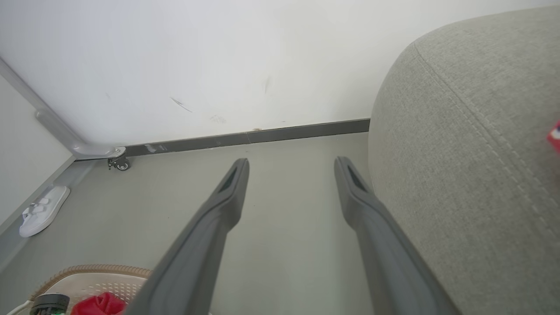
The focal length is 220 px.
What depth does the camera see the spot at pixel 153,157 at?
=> 749 mm.
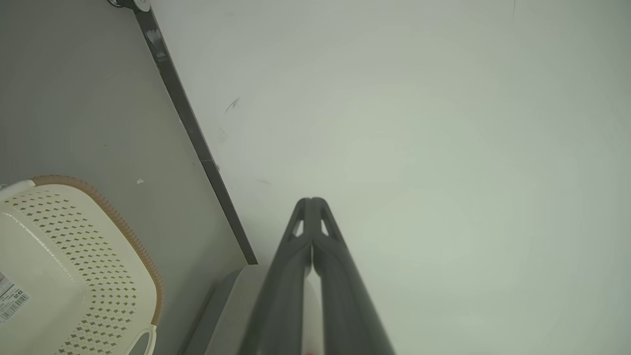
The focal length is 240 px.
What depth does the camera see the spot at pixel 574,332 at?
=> 1027 mm.
